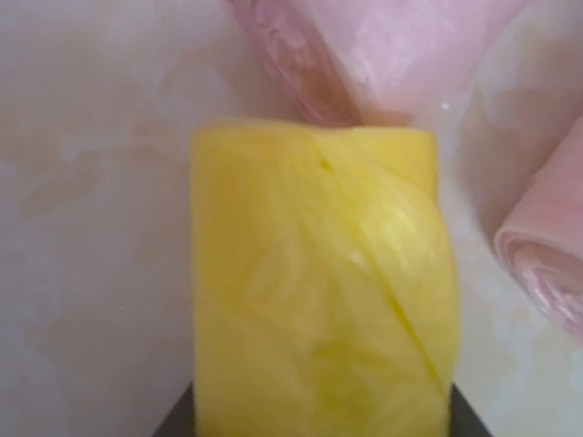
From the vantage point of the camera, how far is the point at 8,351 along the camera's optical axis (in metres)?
0.097

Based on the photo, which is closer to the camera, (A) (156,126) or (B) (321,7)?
(B) (321,7)

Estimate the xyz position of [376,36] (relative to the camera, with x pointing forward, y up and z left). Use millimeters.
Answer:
(62, 27, -13)

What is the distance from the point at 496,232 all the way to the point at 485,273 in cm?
1.1

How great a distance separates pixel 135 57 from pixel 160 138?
0.018m

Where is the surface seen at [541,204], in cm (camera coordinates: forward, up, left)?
(9.2, 0.3, -5.5)

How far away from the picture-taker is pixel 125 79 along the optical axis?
9.8cm

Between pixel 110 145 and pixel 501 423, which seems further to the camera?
pixel 501 423

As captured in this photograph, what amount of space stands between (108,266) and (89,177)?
0.061 ft

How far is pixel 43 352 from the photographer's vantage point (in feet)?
0.323

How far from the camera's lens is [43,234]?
97 millimetres

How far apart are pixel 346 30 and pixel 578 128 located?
7.5 centimetres

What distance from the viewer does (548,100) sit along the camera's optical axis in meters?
0.116

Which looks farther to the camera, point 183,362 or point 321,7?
point 183,362

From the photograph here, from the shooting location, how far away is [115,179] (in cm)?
9.8

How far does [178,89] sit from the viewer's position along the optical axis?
3.92 inches

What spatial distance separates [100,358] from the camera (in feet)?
0.329

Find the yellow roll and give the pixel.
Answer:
(319, 248)
